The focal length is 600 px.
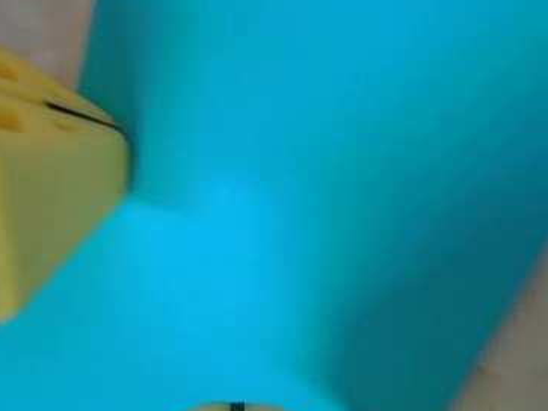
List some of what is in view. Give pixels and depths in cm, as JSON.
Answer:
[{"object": "sheet", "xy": [385, 70], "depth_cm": 9.1}]

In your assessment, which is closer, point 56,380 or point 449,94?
point 449,94

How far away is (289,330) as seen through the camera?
0.352ft

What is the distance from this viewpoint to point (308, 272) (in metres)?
0.103

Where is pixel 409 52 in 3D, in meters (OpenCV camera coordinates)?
(0.020, -0.022, 0.088)

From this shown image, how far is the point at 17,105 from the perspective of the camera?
10.5 centimetres

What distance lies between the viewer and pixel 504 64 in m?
0.081

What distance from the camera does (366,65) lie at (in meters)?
0.092

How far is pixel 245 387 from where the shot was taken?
11.5 cm

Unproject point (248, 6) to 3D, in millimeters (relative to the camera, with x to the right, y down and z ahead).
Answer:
(-4, -34, 102)

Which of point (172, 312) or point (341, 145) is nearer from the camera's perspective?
point (341, 145)

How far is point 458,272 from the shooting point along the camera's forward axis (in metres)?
0.089

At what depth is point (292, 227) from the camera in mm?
104

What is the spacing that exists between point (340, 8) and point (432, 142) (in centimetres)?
2.5

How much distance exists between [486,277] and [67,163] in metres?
0.071

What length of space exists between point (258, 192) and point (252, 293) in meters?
0.019

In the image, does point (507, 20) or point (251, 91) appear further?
point (251, 91)
